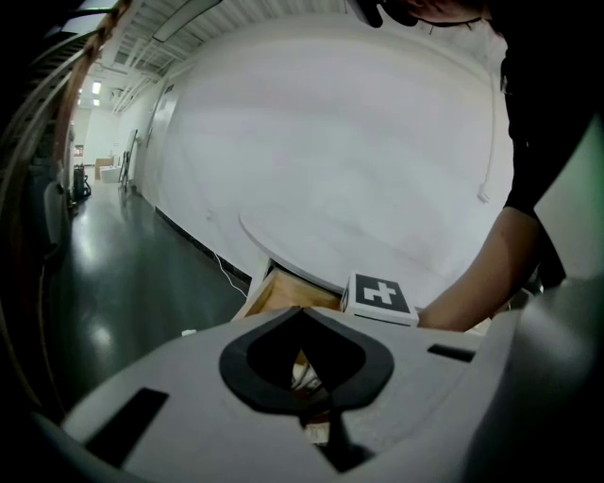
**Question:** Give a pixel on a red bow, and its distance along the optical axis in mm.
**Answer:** I can't spot any red bow.

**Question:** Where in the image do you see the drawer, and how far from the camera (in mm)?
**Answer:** 278,298, 403 mm

